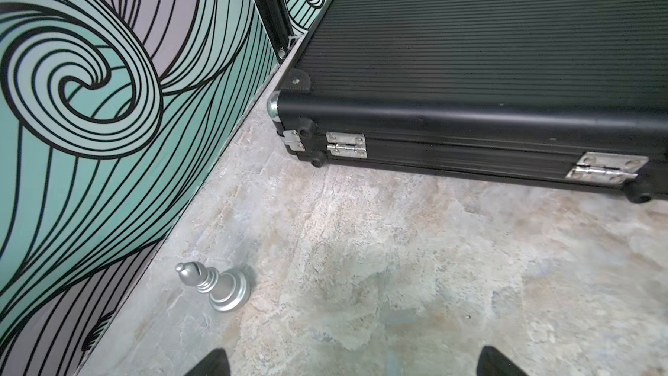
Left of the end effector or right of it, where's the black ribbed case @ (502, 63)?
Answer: right
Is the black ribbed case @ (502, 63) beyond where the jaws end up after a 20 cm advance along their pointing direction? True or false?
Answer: false
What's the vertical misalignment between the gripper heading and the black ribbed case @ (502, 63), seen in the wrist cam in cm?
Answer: up 10 cm
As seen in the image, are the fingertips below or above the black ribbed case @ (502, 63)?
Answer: below
